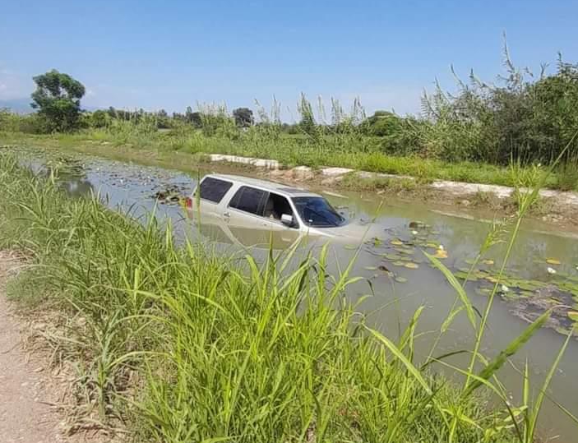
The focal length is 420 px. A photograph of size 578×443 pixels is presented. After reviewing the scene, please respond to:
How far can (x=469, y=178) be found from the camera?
13.9m

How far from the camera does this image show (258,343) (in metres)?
2.20

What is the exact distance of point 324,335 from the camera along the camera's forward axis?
242 cm

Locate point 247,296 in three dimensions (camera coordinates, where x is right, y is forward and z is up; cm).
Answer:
(-28, 282, -50)

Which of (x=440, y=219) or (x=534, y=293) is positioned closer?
(x=534, y=293)

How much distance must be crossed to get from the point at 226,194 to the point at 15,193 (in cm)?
336

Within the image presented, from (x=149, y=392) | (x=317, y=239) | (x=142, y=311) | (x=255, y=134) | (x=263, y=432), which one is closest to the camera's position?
(x=263, y=432)

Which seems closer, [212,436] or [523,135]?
[212,436]

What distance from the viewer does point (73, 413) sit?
90.5 inches

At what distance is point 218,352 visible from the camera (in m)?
2.21

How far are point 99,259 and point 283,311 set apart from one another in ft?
6.40

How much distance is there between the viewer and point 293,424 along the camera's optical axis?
2171mm

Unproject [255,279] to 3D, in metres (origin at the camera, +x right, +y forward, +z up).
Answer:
(-0.21, 2.59, -0.36)

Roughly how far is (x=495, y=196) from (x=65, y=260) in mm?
11625

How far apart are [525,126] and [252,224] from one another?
37.9ft

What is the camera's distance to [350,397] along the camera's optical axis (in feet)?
7.42

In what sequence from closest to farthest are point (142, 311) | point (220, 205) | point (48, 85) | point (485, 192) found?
point (142, 311) < point (220, 205) < point (485, 192) < point (48, 85)

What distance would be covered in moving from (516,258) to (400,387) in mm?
6301

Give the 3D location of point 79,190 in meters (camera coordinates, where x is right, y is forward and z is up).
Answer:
(-6.45, 12.94, 0.96)

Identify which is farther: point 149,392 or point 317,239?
point 317,239

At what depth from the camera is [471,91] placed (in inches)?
661

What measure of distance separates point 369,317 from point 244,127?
22327mm

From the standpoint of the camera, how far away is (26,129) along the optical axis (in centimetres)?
3911
